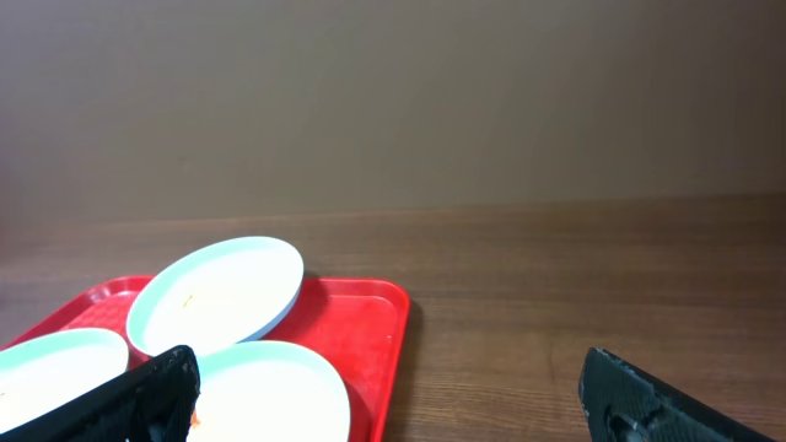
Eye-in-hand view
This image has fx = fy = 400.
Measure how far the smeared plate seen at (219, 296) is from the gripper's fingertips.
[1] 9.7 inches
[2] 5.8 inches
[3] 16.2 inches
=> [3] 16.2 inches
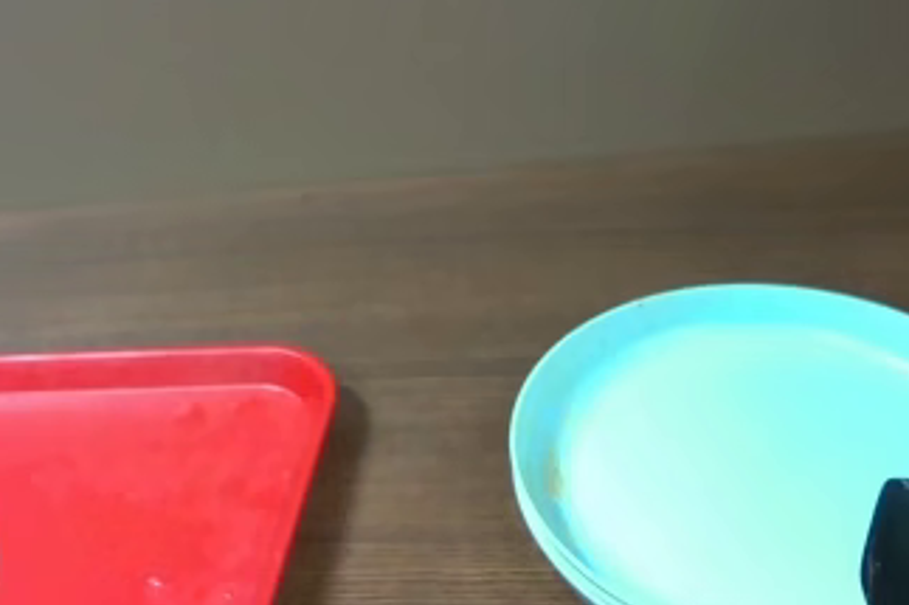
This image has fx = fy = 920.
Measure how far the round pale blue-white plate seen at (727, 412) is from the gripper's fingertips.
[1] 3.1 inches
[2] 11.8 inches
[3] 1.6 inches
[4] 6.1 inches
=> [2] 11.8 inches
